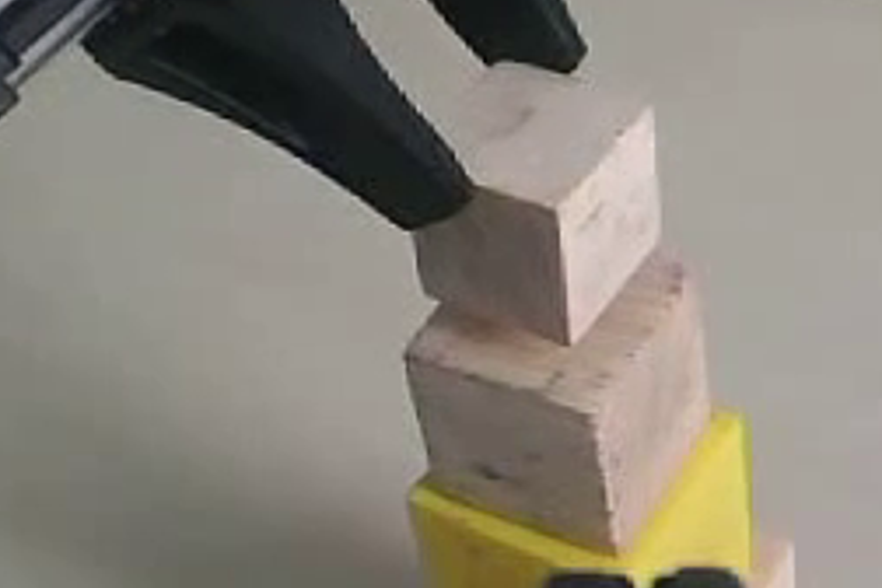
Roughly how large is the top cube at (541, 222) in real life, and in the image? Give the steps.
Actual span ~ 5.6 cm
Endpoints: (516, 328), (577, 76)
Span in the image = sqrt((577 - 516)**2 + (328 - 76)**2) = 259 px
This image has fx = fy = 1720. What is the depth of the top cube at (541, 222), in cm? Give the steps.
Distance from the camera = focal length * actual span / span in the image = 1720 * 5.6 / 259 = 37.2 cm
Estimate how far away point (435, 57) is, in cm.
77.4
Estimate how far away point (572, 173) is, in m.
0.353
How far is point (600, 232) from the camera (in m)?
0.360
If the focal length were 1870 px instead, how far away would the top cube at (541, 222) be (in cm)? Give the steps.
Distance from the camera = focal length * actual span / span in the image = 1870 * 5.6 / 259 = 40.4 cm
